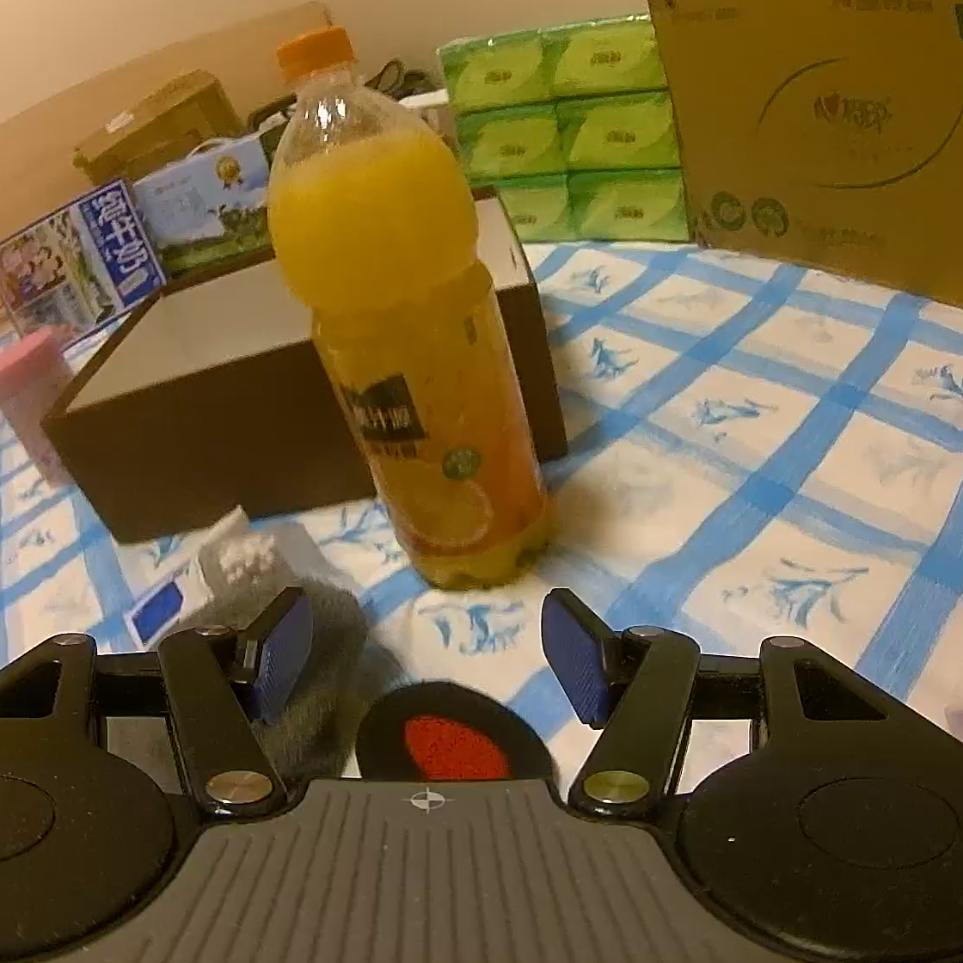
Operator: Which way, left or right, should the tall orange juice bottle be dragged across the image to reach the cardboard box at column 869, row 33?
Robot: right
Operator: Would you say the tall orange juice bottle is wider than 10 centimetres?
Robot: no
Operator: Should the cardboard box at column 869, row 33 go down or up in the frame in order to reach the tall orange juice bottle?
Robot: down
